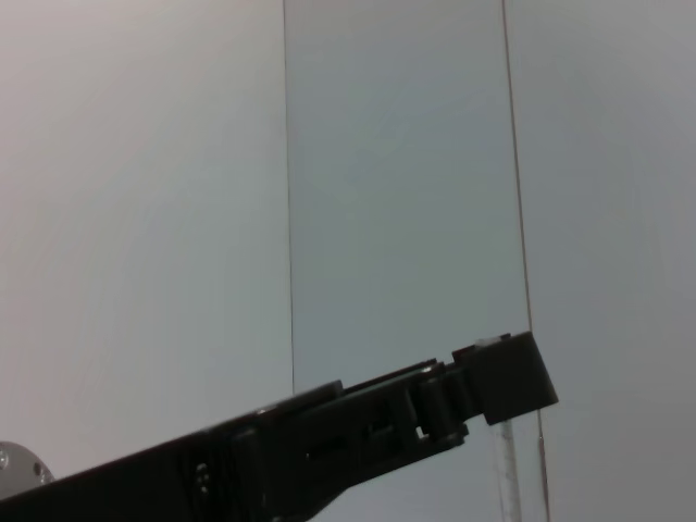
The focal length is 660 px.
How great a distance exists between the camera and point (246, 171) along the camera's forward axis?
0.853 metres

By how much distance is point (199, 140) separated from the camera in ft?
2.692

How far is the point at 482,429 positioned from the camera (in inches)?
22.45

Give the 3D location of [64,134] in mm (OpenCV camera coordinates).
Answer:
(-320, -141, 731)

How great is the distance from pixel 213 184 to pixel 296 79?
0.185 metres

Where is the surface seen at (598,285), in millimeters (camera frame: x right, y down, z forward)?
(176, 17, 479)

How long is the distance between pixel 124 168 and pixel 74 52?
0.137m

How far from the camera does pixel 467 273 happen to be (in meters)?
0.593

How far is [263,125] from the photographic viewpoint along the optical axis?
0.875 metres

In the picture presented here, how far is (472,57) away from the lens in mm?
603

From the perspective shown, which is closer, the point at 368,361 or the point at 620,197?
the point at 620,197

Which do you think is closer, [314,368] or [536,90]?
[536,90]

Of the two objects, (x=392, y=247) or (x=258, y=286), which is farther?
(x=258, y=286)

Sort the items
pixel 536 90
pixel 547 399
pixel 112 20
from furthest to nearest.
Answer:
pixel 112 20
pixel 536 90
pixel 547 399

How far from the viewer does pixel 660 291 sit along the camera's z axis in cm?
43.9

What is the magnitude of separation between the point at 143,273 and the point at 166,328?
7.0 centimetres

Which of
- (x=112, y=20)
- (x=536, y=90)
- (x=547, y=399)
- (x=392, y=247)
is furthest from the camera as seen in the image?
(x=112, y=20)

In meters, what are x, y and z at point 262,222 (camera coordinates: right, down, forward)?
(-0.121, -0.052, 0.857)

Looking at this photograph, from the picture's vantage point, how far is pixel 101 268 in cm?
73.7

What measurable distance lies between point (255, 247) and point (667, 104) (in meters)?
0.533

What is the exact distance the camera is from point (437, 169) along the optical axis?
635 millimetres

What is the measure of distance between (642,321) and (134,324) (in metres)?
0.537

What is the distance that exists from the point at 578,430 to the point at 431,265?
0.210 meters
